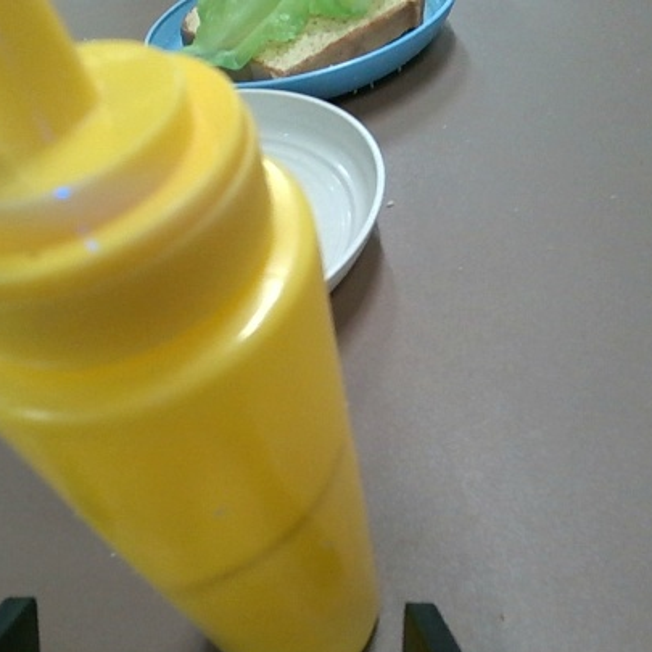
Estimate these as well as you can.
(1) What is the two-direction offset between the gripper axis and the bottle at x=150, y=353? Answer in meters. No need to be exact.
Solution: 0.00m to the left and 0.07m up
